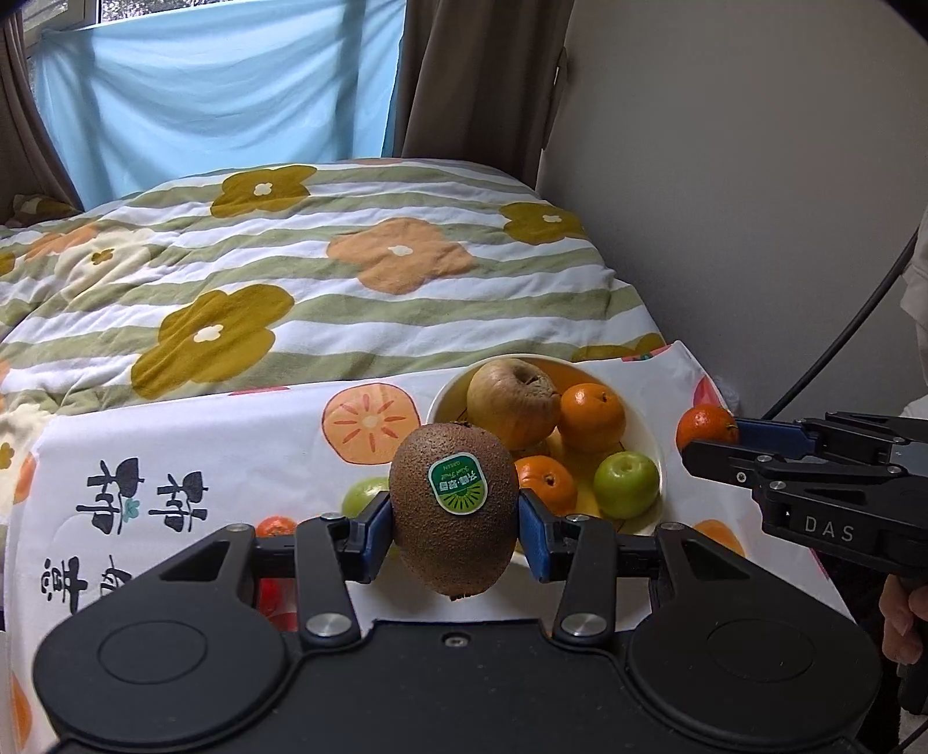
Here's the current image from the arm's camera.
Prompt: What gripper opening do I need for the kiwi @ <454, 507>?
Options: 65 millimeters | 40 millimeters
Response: 40 millimeters

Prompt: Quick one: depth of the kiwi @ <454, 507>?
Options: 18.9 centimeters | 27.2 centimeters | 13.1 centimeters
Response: 13.1 centimeters

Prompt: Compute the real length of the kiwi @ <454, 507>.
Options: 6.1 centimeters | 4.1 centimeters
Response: 6.1 centimeters

